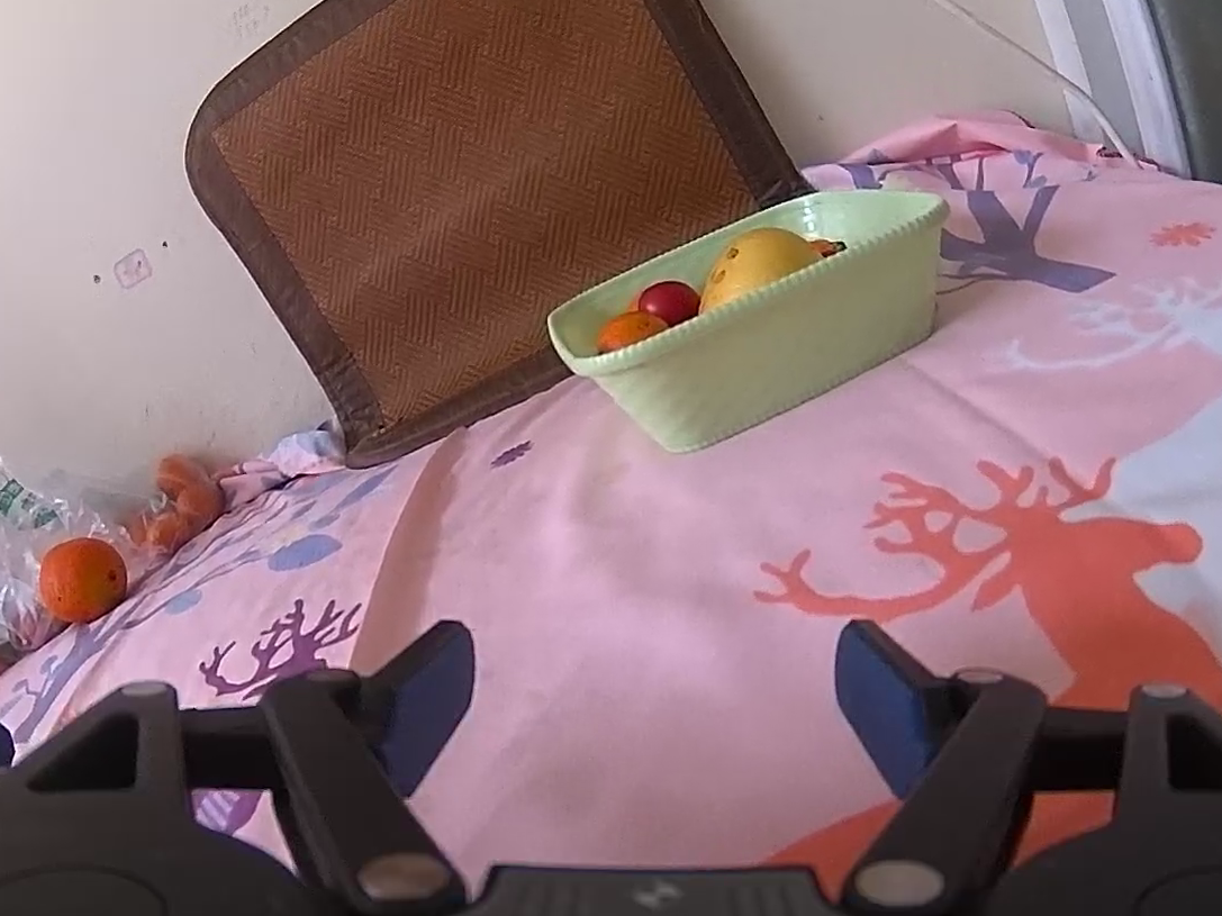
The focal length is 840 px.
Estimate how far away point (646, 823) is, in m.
0.187
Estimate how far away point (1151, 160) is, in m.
0.516
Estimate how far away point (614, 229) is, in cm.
59.3
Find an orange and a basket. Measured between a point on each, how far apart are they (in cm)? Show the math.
Orange: pixel (80, 571), depth ~ 50.1 cm
Basket: pixel (785, 343), depth ~ 32.3 cm
Offset in the image plane ~ 48.3 cm
Depth offset = 50.1 - 32.3 = 17.8 cm
Distance = sqrt(offset in the image plane**2 + depth offset**2) = sqrt(48.3**2 + 17.8**2) = 51.5 cm
